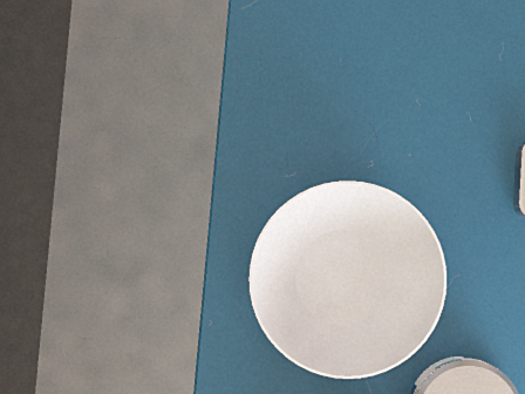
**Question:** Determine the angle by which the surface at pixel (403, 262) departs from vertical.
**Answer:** Around 44 deg

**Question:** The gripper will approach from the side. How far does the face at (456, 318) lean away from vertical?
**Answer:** Around 90 deg

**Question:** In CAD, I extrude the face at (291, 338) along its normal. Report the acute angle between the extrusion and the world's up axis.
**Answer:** Around 58 deg

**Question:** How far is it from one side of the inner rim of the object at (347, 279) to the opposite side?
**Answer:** Around 14.3cm

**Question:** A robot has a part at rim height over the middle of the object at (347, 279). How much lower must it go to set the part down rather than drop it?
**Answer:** Around 5.4cm

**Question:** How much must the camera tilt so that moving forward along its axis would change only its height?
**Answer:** Around 3 deg

